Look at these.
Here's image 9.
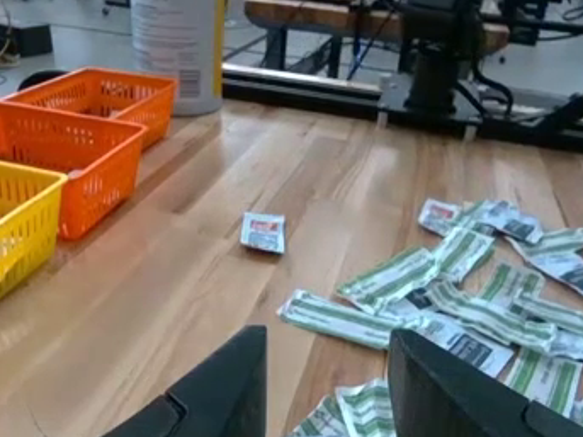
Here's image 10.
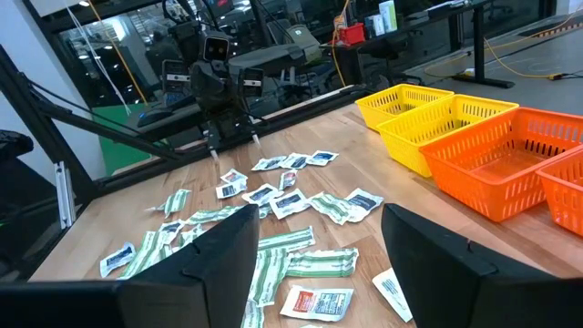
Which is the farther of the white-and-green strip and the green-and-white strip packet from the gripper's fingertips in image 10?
The white-and-green strip
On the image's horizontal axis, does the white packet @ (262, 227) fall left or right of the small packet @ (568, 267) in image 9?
Left
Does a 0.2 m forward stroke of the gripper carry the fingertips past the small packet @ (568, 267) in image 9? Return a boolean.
False
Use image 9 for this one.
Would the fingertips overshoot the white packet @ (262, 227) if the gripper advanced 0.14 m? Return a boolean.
False
